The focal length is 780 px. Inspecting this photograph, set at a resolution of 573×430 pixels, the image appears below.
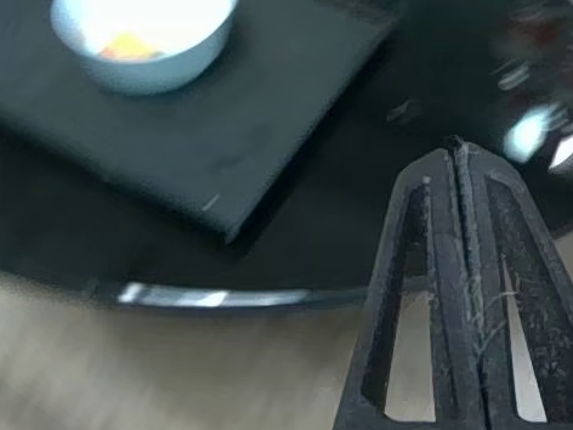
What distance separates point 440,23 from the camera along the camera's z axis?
62.5 centimetres

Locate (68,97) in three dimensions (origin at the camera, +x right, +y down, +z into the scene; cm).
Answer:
(-15.0, -8.3, 57.3)

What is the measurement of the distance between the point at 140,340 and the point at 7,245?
46.4cm

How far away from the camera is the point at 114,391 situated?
92.1cm

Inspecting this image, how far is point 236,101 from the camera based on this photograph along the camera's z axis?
1.868ft

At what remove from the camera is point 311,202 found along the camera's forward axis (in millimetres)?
522

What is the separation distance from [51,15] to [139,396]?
465 mm

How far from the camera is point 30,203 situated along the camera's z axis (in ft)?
1.724

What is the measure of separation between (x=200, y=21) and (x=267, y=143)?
0.377 feet

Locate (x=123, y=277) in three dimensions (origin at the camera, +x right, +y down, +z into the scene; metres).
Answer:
(-0.096, 0.038, 0.492)

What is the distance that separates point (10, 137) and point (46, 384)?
452 mm

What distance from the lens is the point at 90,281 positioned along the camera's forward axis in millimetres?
491

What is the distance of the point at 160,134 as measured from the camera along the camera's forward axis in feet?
1.816

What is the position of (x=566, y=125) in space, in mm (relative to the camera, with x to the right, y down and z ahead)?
(211, -67, 563)

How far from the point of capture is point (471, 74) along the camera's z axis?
59.3 centimetres

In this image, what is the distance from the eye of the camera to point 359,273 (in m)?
0.488

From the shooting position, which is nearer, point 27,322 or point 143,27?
point 143,27

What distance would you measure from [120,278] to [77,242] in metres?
0.040

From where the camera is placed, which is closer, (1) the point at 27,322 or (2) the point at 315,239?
(2) the point at 315,239

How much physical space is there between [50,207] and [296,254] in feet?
0.530
